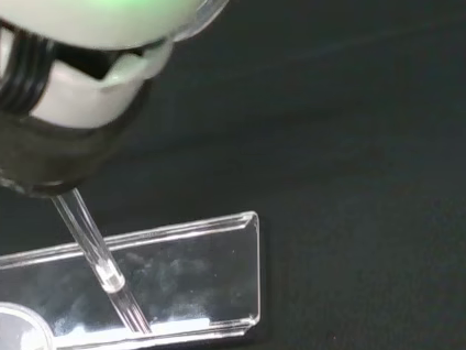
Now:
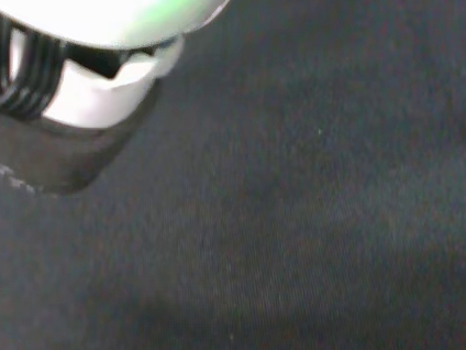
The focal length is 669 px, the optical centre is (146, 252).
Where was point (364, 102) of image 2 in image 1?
out of view
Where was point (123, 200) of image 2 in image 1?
[442, 256]
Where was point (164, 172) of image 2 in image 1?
[465, 243]
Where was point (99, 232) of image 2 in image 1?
[430, 271]
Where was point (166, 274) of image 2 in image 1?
out of view
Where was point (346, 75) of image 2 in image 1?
out of view
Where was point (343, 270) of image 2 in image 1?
out of view
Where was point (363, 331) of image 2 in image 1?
out of view
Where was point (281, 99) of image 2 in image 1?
out of view
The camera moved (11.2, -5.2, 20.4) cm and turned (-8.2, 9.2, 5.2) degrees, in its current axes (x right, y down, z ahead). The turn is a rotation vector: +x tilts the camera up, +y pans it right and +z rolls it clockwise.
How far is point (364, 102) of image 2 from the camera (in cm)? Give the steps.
Match in image 1: out of view, so can't triangulate
Depth ~ 20.2 cm
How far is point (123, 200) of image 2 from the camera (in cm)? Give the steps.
Match in image 1: (442, 256)
Lens distortion: small
Without the rotation = (442, 256) rotated by (8.2, -9.2, -5.2) degrees = (319, 141)
Parallax in x = 319 - 123 = 196 px
Pixels from centre = 319 - 146 = 173 px
Depth = (focal length * move right - pixels from centre * move ahead) / parallax = (669 * 11.2 - 173 * 20.4) / 196 = (7492.8 - 3529.2) / 196 = 3963.6 / 196 = 20.2 cm
